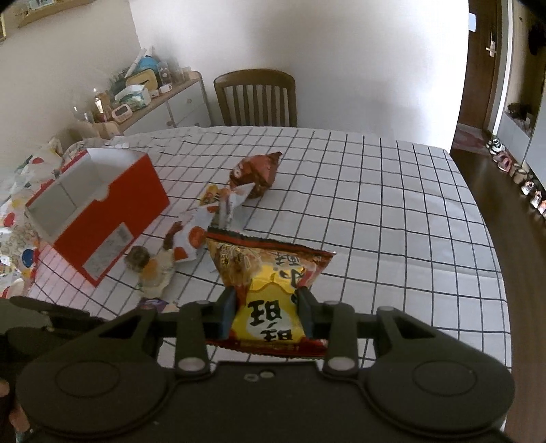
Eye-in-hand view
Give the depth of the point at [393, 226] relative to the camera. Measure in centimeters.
Roughly 32.6 cm.
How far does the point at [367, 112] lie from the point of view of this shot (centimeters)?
Roughly 100.8 cm.
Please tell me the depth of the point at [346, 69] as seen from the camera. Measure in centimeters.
Roughly 88.8 cm.
